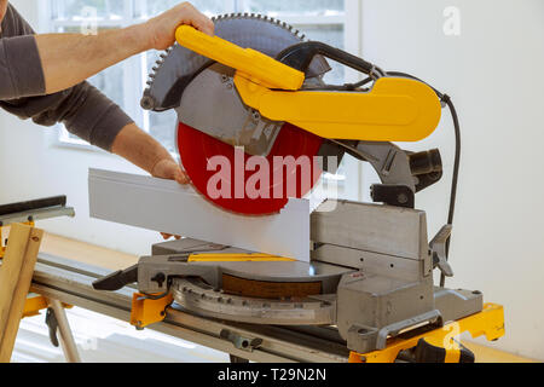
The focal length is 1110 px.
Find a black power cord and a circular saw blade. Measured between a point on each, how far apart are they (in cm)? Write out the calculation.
Black power cord: at (457, 156), depth ≈ 170.0 cm
Circular saw blade: at (212, 146), depth ≈ 172.1 cm
Offset in the image plane ≈ 37.8 cm
Depth offset = 172.1 − 170.0 = 2.1 cm
Straight-line distance = √(offset in the image plane² + depth offset²) = √(37.8² + 2.1²) = 37.9 cm
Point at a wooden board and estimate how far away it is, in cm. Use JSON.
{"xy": [197, 215], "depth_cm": 178.3}
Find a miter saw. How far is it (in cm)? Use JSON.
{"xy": [345, 240], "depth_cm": 162.6}
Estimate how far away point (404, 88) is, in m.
1.560
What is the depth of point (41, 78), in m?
1.690
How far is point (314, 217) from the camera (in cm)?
165.4
